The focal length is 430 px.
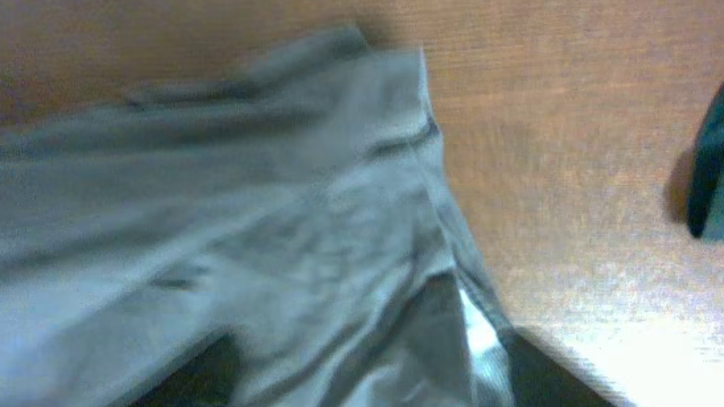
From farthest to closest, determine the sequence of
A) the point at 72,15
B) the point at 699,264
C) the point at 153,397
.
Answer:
the point at 72,15, the point at 699,264, the point at 153,397

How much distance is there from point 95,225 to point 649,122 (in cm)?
28.5

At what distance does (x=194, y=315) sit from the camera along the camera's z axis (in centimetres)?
22.7

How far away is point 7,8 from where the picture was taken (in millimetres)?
257

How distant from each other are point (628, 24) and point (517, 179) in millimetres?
91

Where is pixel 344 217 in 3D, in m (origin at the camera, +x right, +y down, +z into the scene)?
(-0.009, 0.007, 0.213)

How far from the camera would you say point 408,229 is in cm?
20.7

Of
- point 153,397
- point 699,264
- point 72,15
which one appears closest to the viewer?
point 153,397

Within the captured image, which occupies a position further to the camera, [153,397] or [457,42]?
[457,42]

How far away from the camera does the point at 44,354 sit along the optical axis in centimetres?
24.4

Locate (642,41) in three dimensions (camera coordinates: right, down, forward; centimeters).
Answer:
(13.5, -7.8, 19.8)

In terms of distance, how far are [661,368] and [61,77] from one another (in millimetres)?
359

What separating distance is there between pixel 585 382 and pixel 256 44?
22.1cm

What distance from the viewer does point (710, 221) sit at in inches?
7.11

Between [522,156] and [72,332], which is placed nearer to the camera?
[522,156]

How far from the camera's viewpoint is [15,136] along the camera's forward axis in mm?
252

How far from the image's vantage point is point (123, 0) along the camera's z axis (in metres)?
0.24

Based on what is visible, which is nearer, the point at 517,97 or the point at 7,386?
the point at 517,97

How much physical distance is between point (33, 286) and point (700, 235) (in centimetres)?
33.1

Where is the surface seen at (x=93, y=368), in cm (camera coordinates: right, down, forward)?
(-14.8, 9.1, 24.1)

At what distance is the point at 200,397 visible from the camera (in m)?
0.07

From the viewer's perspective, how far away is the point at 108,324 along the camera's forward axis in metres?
0.24

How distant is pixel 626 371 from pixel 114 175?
277 mm
